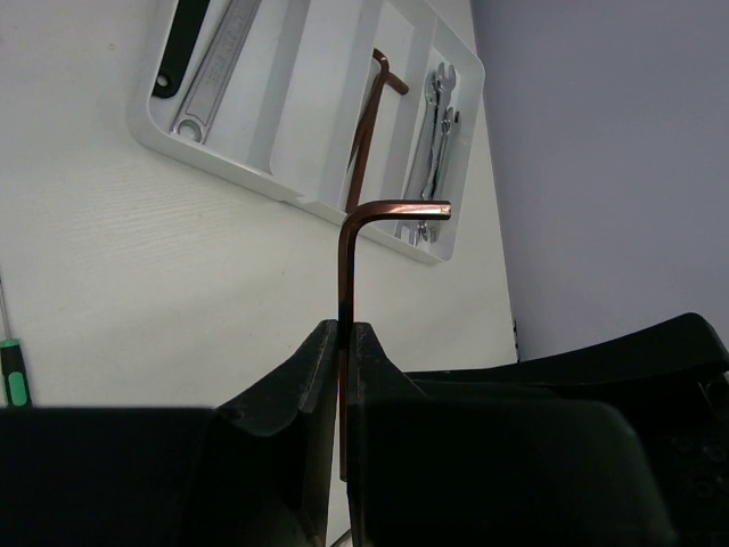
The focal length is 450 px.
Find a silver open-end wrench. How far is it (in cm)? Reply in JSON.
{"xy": [198, 108], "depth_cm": 33.7}
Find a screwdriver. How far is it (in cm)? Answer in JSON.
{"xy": [16, 388], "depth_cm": 26.7}
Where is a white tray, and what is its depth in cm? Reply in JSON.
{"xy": [281, 133], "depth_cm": 39.2}
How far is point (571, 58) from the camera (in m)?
0.582
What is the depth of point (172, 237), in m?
0.334
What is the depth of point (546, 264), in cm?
69.6
